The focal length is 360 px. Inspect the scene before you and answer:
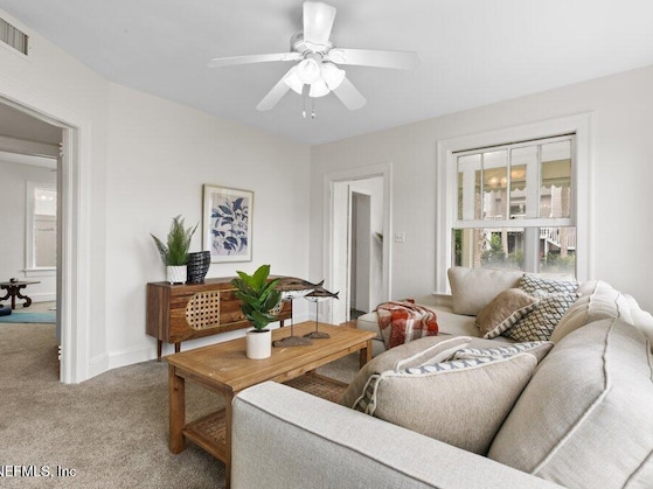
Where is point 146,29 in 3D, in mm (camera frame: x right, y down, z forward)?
(-1138, -1358, 2255)

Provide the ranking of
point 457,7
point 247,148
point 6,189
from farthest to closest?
point 6,189
point 247,148
point 457,7

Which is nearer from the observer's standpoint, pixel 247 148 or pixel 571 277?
pixel 571 277

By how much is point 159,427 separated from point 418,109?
337 cm

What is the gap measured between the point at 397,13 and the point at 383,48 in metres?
0.37

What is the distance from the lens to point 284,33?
2278mm

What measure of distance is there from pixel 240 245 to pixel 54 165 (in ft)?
16.2

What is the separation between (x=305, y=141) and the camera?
15.5 feet

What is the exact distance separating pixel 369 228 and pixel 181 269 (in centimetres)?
324

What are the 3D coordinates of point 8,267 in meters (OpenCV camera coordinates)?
(-5.45, 0.40, 6.07)

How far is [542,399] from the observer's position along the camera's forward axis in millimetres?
690

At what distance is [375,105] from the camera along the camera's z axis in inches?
136

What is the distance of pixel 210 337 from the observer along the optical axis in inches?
148

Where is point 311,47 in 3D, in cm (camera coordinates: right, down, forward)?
(-9, -113, 207)

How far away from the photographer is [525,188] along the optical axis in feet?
10.9

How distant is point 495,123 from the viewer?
3.39 m

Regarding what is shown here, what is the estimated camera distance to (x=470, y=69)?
2.76 m

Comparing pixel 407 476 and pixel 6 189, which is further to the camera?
pixel 6 189

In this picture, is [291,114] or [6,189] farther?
[6,189]

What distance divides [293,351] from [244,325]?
1.68 metres

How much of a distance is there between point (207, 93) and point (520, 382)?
328 centimetres

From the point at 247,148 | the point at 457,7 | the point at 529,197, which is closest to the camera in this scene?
the point at 457,7

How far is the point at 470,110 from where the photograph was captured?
139 inches
